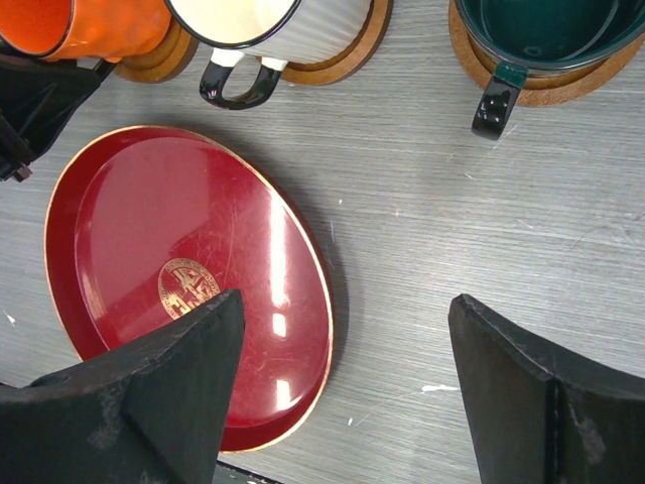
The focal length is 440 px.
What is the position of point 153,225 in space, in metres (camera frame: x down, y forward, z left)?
(-0.015, 0.404, 0.151)

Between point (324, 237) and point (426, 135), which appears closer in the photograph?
point (426, 135)

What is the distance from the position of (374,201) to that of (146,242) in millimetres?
222

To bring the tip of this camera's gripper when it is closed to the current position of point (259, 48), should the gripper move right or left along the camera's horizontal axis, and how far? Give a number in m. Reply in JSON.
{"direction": "left", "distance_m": 0.039}

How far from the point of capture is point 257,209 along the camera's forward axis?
0.356 metres

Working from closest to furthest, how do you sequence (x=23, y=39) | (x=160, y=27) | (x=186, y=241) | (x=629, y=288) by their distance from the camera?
1. (x=629, y=288)
2. (x=23, y=39)
3. (x=160, y=27)
4. (x=186, y=241)

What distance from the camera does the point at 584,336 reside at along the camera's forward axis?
28.3cm

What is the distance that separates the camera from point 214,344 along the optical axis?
119 millimetres

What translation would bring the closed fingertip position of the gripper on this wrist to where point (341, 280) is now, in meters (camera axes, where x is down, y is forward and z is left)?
(0.011, 0.198, -0.007)

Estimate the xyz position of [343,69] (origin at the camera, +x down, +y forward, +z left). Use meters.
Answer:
(-0.115, 0.292, -0.014)

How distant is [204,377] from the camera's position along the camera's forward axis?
0.112m

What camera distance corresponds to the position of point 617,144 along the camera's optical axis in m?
0.247

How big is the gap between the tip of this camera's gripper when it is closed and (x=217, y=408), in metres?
0.053

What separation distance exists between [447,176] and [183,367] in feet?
0.778

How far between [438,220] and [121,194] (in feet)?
0.938

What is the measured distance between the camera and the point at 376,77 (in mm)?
294

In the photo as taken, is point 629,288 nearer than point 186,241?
Yes

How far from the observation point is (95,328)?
0.472 meters

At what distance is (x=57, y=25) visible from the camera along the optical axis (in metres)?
0.309

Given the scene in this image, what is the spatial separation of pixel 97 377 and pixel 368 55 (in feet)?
0.861

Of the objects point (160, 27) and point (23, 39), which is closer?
point (23, 39)

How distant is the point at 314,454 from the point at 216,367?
12.98 inches

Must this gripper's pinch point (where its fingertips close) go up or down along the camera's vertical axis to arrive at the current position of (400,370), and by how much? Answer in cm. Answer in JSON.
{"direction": "down", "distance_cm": 8.4}

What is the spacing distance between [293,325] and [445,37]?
24.6 centimetres

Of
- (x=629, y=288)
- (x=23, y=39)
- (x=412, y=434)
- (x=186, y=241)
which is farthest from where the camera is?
(x=186, y=241)

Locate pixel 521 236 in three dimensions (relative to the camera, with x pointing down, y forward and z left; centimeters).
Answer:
(-0.4, 28.3, -13.4)

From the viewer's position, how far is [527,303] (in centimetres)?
29.2
